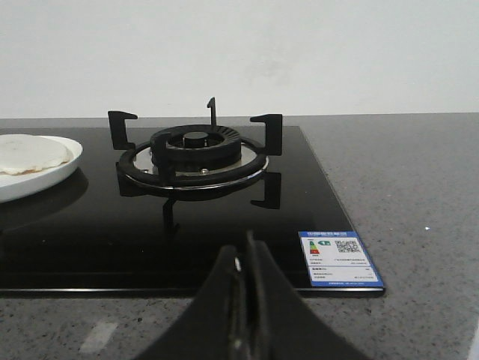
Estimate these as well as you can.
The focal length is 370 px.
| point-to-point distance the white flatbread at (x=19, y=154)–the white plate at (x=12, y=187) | 101 millimetres |
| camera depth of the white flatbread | 441 millimetres |
